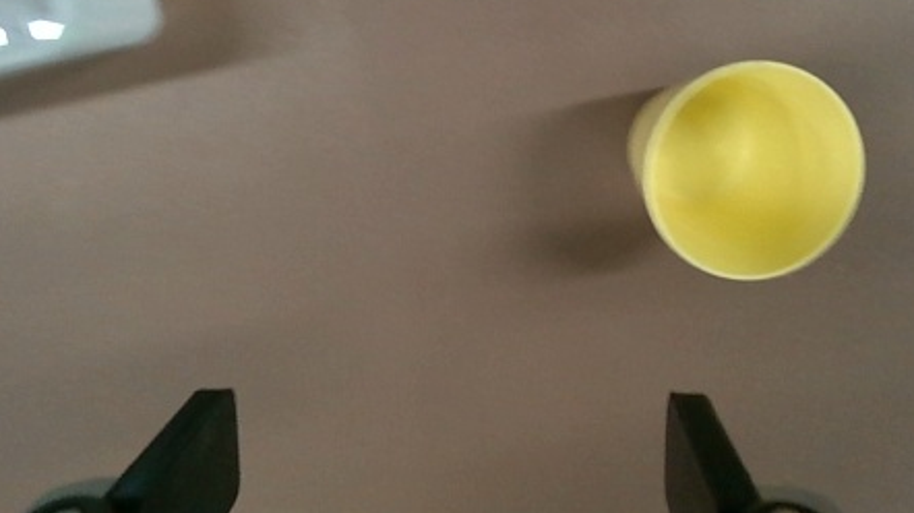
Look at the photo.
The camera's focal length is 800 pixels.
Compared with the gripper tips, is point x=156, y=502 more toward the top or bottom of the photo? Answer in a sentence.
Point x=156, y=502 is closer to the bottom edge than the gripper tips.
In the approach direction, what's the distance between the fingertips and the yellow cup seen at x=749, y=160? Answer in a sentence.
Depth-wise, along the approach, the yellow cup seen at x=749, y=160 lies in front of the fingers by 19.0 cm.
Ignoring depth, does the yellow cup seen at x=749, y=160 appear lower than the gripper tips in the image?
No.
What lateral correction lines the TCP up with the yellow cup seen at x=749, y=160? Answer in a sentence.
The left-right offset of the yellow cup seen at x=749, y=160 with respect to the end effector is 11.9 cm to the right.
